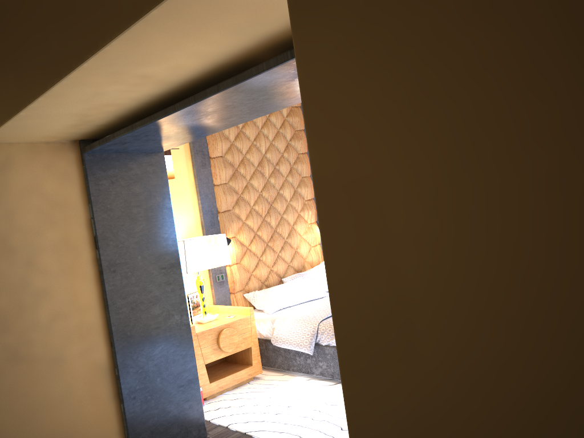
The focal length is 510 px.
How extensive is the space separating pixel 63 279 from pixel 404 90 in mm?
2793

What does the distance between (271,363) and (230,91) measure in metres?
3.37

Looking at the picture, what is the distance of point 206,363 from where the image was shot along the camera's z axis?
441 cm

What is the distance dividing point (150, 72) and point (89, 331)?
1875 millimetres

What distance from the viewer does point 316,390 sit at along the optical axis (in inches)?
169

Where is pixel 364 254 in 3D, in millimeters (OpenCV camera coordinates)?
(148, 51, 1040)

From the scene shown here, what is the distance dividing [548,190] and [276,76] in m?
1.48

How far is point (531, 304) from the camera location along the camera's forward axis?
32.1 inches

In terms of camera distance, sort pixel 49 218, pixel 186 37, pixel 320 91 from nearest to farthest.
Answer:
pixel 320 91 → pixel 186 37 → pixel 49 218

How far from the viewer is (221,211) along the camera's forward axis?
542cm

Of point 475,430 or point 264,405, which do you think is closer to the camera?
point 475,430

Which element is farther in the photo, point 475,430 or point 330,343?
point 330,343

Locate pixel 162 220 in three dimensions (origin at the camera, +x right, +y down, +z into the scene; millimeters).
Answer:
(-921, -65, 3590)

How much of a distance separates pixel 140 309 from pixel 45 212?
34.3 inches

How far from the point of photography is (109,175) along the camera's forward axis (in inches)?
132

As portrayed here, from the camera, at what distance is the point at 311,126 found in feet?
3.60

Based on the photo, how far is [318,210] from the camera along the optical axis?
1114 millimetres

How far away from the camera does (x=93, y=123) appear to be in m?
2.82

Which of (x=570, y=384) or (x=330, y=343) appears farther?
(x=330, y=343)

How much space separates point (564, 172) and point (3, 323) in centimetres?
302

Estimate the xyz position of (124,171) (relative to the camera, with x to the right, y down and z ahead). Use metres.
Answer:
(-1.13, -0.39, 3.42)

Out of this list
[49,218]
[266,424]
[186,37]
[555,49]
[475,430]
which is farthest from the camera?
[266,424]

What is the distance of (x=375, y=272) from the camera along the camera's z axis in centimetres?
103
